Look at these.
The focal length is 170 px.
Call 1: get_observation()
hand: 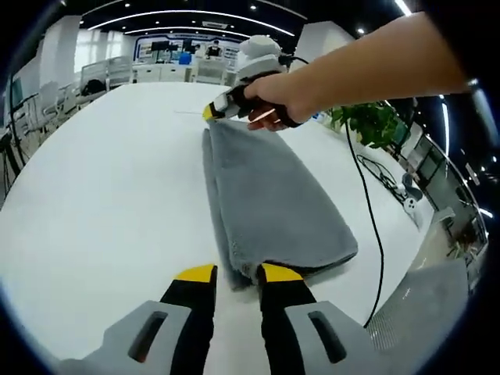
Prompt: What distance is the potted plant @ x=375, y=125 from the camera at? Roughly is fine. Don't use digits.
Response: Five hundred six millimetres.

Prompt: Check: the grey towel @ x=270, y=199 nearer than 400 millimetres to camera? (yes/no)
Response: Yes.

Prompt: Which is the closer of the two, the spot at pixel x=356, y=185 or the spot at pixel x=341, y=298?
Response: The spot at pixel x=341, y=298.

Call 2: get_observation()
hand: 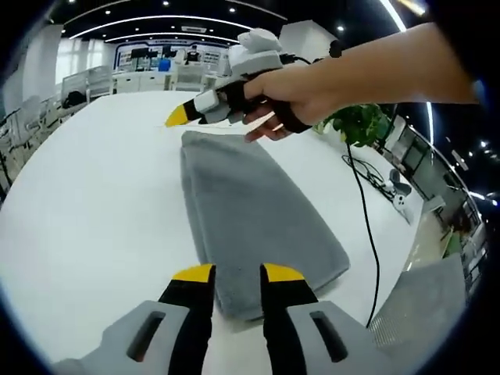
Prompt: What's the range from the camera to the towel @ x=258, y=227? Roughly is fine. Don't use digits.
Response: Two hundred sixteen millimetres.

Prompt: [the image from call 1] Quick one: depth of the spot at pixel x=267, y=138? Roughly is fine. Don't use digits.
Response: Three hundred forty-seven millimetres.

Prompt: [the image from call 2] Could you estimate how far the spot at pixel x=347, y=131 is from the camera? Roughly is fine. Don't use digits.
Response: Five hundred seventy-seven millimetres.

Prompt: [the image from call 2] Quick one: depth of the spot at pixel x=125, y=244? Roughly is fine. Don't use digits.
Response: One hundred fifty-four millimetres.

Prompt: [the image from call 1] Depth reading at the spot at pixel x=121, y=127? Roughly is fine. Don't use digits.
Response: Three hundred three millimetres.

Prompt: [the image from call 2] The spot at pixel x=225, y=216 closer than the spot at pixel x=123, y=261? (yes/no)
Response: No.

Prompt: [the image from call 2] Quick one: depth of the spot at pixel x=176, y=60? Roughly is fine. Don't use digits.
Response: Two thousand one hundred forty-seven millimetres.

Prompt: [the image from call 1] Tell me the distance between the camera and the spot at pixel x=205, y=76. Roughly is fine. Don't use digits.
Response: Two thousand sixty-six millimetres.

